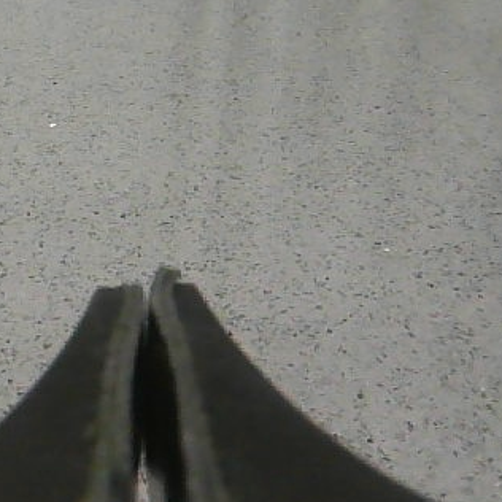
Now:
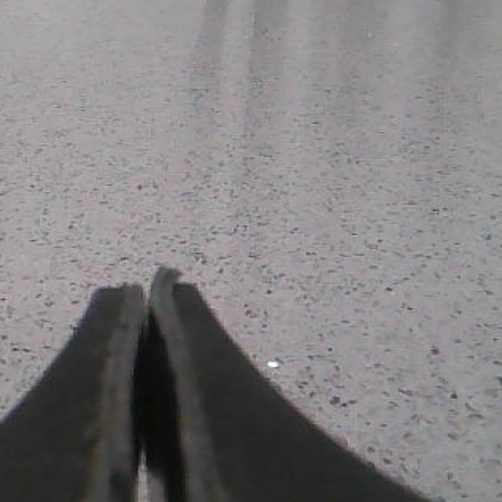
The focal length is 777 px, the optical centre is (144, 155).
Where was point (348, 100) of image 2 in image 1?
[315, 109]
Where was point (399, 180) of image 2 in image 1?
[351, 208]
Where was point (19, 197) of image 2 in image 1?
[19, 227]
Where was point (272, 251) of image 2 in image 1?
[236, 290]
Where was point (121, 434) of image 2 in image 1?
on the gripper
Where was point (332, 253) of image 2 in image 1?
[287, 292]
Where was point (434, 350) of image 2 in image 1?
[360, 395]
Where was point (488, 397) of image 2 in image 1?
[397, 442]
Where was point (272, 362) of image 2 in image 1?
hidden
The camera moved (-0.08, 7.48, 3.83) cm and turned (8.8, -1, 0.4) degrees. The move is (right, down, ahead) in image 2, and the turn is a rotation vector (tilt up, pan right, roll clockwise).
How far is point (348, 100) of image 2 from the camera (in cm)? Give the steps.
Same point in image 1: (315, 109)
Lens distortion: small
Without the rotation = (315, 109) rotated by (-8.8, 1, -0.4) degrees = (330, 227)
Parallax in y = 227 - 100 = 127 px
Pixels from centre = 227 - 155 = 72 px
Depth = (focal length * move down - pixels from centre * move ahead) / parallax = (777 * 7.48 - 72 * 3.83) / 127 = (5811.96 - 275.76) / 127 = 5536.2 / 127 = 43.6 cm
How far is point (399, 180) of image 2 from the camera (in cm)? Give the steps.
Same point in image 1: (351, 208)
Lens distortion: small
Without the rotation = (351, 208) rotated by (-8.8, 1, -0.4) degrees = (371, 329)
Parallax in y = 329 - 180 = 149 px
Pixels from centre = 329 - 155 = 174 px
Depth = (focal length * move down - pixels from centre * move ahead) / parallax = (777 * 7.48 - 174 * 3.83) / 149 = (5811.96 - 666.42) / 149 = 5145.54 / 149 = 34.5 cm
